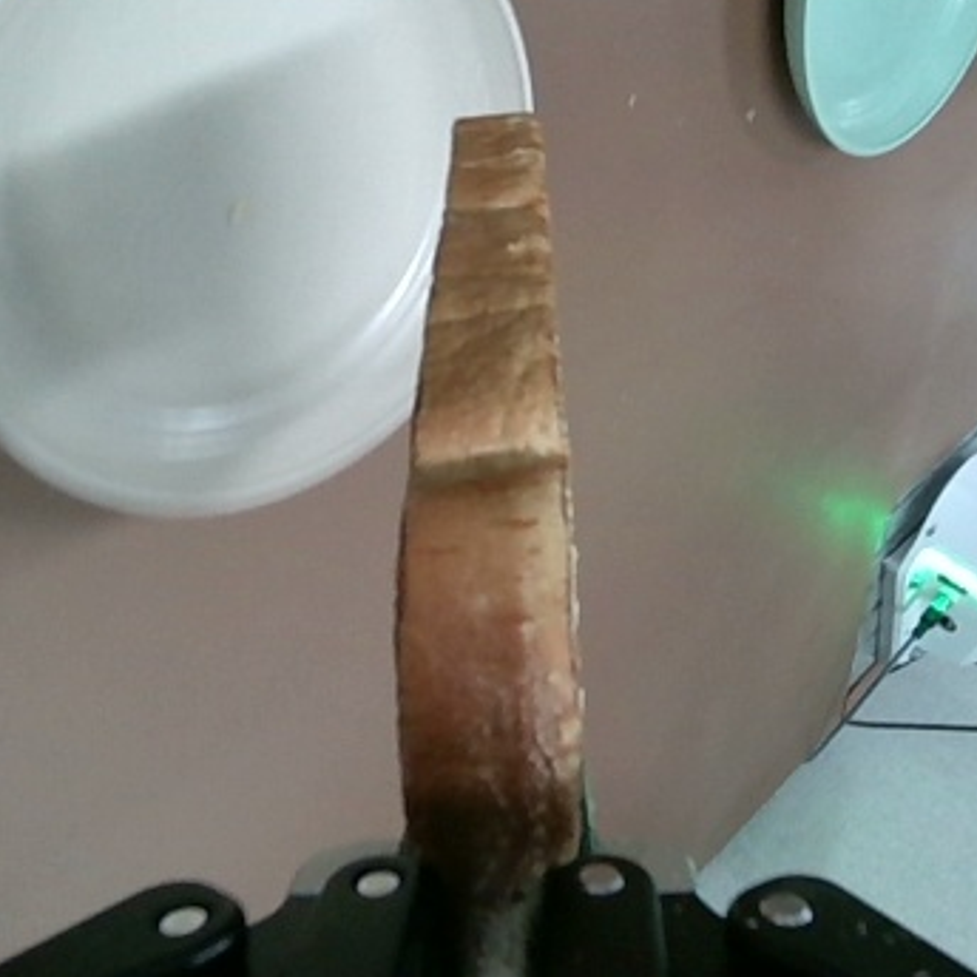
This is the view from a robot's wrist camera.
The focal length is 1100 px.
> What's the distance from my viewpoint to the bread slice, in centimeters? No need to be exact.
11
> check: width of the bread slice < 3 cm?
Yes.
